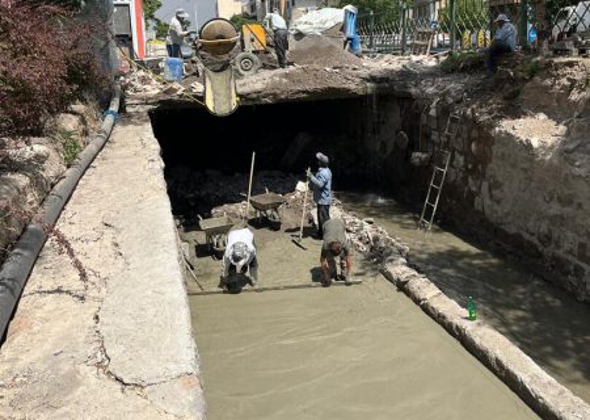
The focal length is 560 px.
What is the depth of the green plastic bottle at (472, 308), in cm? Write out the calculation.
Opposite edges: (470, 296), (472, 320)
Actual size ≈ 31.0 cm
Size in the image = sqrt((472 - 470)^2 + (320 - 296)^2) = 24 px
Depth = focal length * actual size / size in the image = 560 * 31.0 / 24 = 723.3 cm
